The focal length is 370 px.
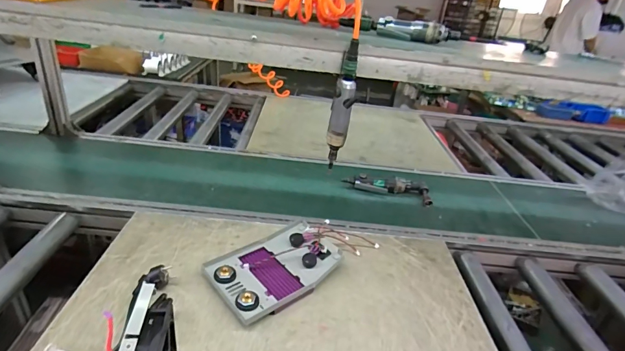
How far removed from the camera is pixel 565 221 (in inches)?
39.79

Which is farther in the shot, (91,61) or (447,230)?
(91,61)

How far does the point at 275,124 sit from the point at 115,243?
0.78m

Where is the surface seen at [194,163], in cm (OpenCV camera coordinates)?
(-34.7, -3.5, 108.3)

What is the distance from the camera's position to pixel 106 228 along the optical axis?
0.84 meters

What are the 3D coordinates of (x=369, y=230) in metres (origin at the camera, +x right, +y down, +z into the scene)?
(0.135, 0.128, 0.866)

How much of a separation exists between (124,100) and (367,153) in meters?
1.16

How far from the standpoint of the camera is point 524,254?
879 mm

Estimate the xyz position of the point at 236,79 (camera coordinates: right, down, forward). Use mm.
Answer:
(-548, -698, 2679)

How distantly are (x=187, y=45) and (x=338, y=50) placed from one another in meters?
0.28

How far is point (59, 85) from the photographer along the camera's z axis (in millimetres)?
1056

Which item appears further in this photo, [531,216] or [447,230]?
[531,216]

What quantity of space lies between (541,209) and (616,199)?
244mm

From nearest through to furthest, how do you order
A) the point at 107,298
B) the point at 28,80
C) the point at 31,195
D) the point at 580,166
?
the point at 107,298 → the point at 31,195 → the point at 28,80 → the point at 580,166

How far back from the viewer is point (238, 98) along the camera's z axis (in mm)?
1689

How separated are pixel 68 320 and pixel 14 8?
561 mm

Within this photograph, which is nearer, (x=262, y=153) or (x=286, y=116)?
(x=262, y=153)

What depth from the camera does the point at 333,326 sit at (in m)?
0.61

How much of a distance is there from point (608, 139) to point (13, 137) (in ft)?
7.81

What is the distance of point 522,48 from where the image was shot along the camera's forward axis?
974 millimetres

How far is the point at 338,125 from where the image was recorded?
2.448 feet

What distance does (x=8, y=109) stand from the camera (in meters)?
1.37

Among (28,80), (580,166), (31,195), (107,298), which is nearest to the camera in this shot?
(107,298)
